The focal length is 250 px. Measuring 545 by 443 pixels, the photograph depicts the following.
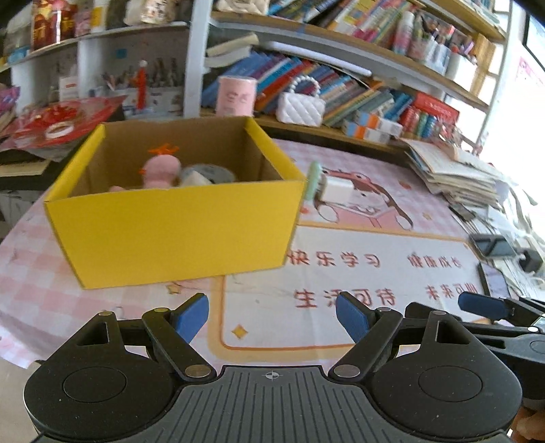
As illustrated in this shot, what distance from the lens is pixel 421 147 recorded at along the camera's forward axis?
0.584 m

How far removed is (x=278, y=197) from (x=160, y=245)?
11.5 centimetres

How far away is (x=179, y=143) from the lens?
354mm

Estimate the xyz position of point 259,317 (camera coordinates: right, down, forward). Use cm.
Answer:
(-1.4, 8.2, 24.5)

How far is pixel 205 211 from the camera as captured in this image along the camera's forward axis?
0.209 m

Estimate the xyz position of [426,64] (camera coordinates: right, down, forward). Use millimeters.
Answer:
(425, -473, 489)

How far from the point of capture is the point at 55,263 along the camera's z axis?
229 mm

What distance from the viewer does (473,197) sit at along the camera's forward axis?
550 mm

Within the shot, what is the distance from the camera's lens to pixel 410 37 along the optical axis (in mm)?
484

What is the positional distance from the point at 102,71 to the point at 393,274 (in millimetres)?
1034

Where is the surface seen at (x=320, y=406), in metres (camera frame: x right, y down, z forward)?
(0.010, 0.039, 0.047)

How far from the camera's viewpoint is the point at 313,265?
31.3 cm

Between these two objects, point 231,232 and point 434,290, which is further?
point 434,290

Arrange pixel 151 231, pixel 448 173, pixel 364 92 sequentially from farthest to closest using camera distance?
pixel 364 92 → pixel 448 173 → pixel 151 231

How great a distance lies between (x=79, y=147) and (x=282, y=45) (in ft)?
1.780

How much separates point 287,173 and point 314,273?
0.124 metres

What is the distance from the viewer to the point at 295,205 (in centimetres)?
24.1

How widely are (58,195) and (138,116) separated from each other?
2.026ft

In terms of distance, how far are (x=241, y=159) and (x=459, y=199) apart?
1.913 feet

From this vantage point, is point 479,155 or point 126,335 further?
point 479,155

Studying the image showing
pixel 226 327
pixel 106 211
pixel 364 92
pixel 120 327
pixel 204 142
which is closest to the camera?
pixel 120 327

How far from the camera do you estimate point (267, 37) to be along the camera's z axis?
0.572m

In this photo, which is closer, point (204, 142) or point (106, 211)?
point (106, 211)
